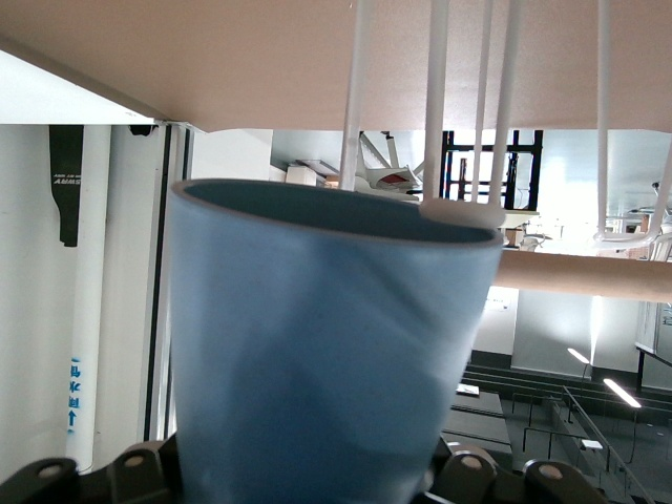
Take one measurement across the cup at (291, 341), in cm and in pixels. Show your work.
Physical size ≈ 6.4 cm
Edges: (171, 341), (473, 341)
Size in pixels = 473 - 171 = 302 px
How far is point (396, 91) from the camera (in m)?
0.41
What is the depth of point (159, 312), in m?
0.58
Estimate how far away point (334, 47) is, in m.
0.33
